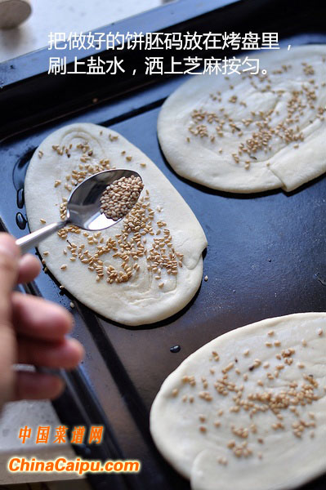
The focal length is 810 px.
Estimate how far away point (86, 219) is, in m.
0.486
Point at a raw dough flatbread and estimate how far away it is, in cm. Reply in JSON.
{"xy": [158, 211], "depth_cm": 50.7}
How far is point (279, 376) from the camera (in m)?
0.452
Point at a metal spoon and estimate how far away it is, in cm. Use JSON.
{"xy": [81, 208], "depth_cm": 48.8}
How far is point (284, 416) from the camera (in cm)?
43.9
